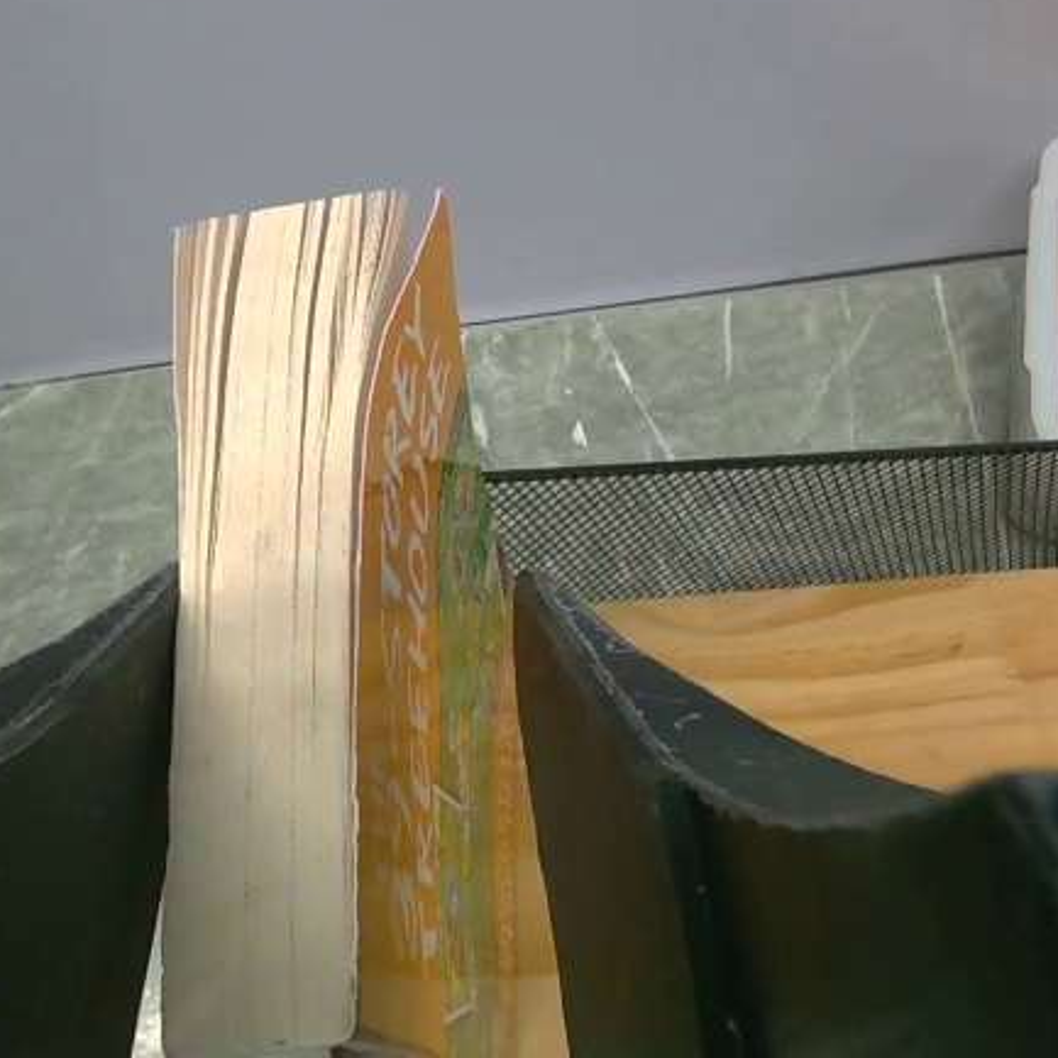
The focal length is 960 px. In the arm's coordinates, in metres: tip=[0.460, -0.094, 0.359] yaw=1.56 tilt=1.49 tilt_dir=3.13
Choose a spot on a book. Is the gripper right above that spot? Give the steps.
Book: at (355, 875)
Spot straight below the gripper: (359, 591)
Gap right in the image ≈ 0.001 m
Gap up in the image ≈ -0.045 m
Image right, in the arm's axes = (cos(yaw), sin(yaw)) = (cos(1.56), sin(1.56)) = (0.011, 1.000)
Image up, in the arm's axes = (-sin(yaw), cos(yaw)) = (-1.000, 0.011)
Move = gap right × image right + gap up × image up = 0.001 × (0.011, 1.000) + (-0.045) × (-1.000, 0.011) = (0.045, 0.001) m
Goal = tip + move = (0.460, -0.094) + (0.045, 0.001) = (0.505, -0.093) m
Length of the move = √(0.045² + 0.001²) = 0.045 m
Lined up (within 0.02 m)? 0.045 ≥ 0.02, so no
